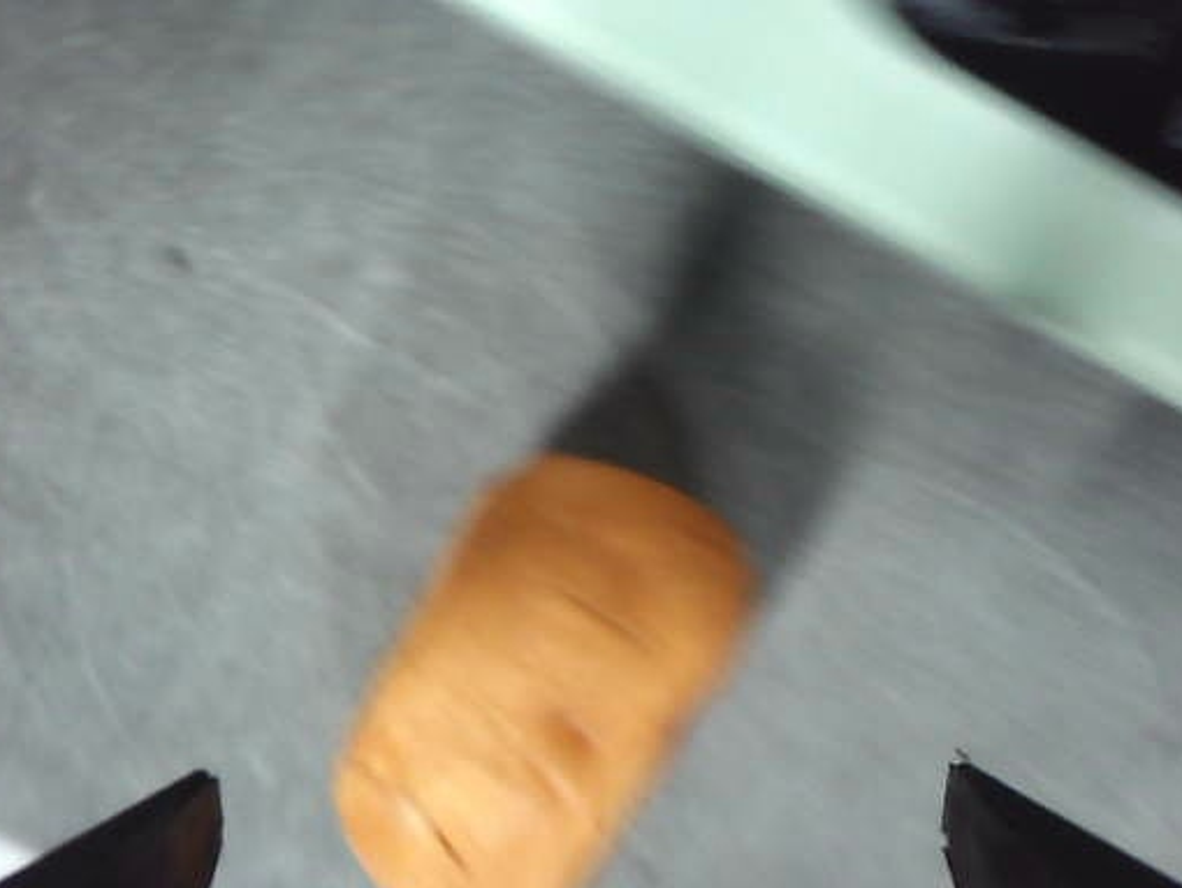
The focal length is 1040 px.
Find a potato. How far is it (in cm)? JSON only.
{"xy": [543, 692], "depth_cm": 15.4}
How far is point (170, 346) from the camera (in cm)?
19.8
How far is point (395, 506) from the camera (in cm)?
20.1
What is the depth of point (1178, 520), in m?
0.179
